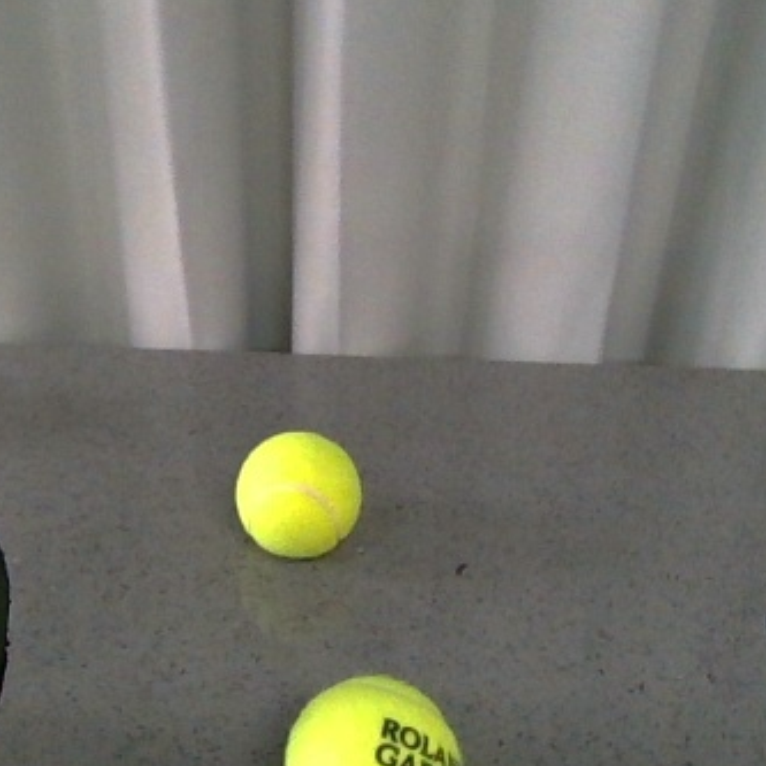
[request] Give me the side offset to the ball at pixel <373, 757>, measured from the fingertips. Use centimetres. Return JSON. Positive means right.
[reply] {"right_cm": 1.8}
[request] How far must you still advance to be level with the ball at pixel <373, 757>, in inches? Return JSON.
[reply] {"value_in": 5.5}
